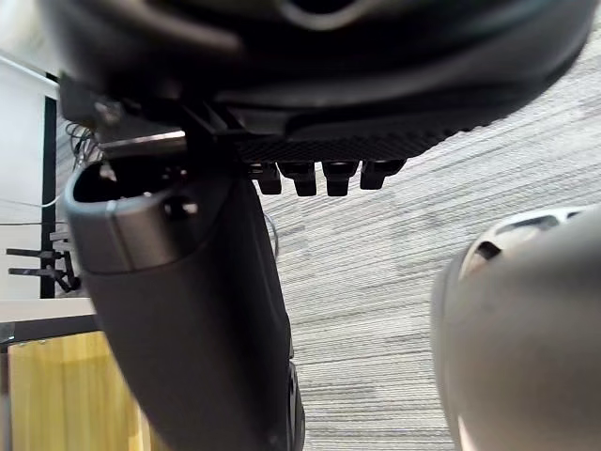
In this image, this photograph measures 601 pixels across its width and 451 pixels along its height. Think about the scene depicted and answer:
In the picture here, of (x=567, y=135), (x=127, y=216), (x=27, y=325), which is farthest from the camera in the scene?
(x=567, y=135)

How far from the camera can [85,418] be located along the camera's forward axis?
388 millimetres

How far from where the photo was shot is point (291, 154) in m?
0.071

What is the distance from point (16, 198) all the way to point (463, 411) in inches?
60.48

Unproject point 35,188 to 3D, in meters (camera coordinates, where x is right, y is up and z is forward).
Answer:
(-1.112, 0.168, 1.149)

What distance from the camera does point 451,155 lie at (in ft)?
1.821

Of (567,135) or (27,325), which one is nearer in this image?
(27,325)

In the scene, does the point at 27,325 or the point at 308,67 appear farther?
the point at 27,325

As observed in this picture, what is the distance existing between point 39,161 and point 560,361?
1.681 metres

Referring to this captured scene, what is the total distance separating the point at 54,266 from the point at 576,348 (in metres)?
1.397

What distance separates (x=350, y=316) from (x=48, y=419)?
501 mm

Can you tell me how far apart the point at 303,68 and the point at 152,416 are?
69 mm

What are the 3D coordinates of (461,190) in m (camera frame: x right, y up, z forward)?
(0.295, 0.074, 0.538)

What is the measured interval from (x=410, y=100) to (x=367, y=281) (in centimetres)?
58.0

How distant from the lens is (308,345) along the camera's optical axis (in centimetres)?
65.1

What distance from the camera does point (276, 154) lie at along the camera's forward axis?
0.231 ft

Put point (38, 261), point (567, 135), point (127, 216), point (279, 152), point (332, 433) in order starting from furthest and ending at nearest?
1. point (38, 261)
2. point (332, 433)
3. point (567, 135)
4. point (279, 152)
5. point (127, 216)

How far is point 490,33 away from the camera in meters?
0.041

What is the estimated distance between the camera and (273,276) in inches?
2.96

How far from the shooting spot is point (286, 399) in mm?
72

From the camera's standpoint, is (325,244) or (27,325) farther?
(325,244)

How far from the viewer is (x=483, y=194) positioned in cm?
52.1

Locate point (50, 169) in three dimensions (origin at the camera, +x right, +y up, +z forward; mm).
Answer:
(-1107, 258, 1215)
